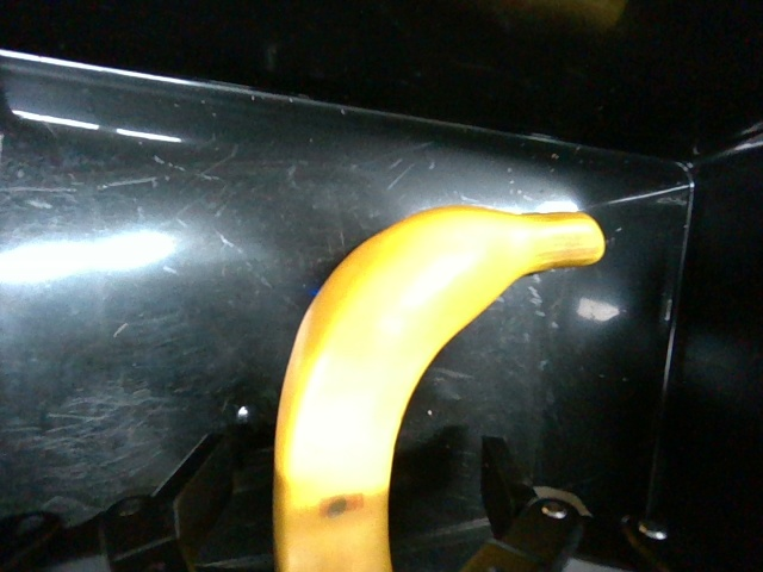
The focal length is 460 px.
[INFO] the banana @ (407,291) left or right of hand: right
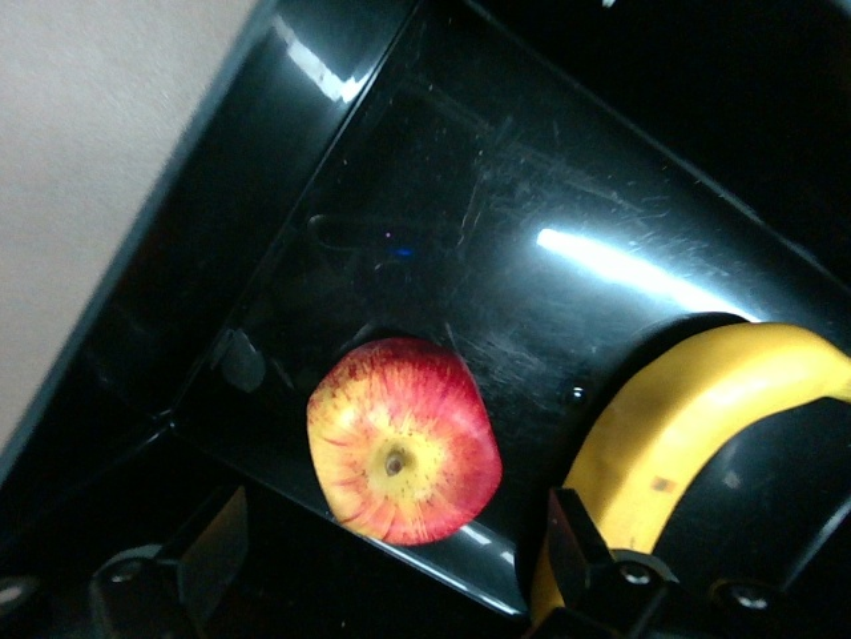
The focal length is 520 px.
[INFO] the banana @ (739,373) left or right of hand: right
